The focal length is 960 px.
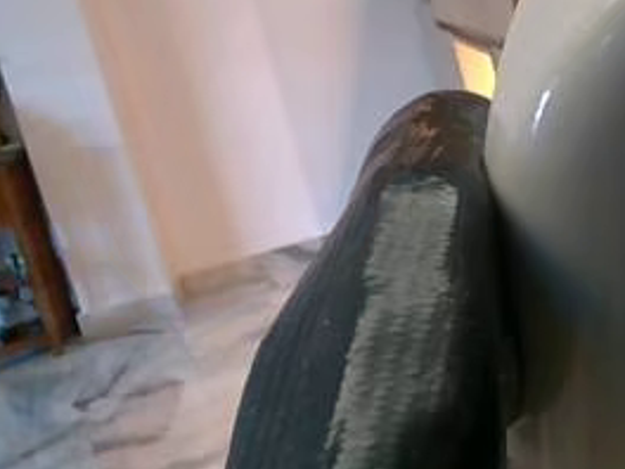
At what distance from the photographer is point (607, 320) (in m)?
0.073

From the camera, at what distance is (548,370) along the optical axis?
8.1 cm

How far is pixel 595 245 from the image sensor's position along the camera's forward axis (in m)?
0.068

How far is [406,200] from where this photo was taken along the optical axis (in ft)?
0.239

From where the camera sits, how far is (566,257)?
0.070m

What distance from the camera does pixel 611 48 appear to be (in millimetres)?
60
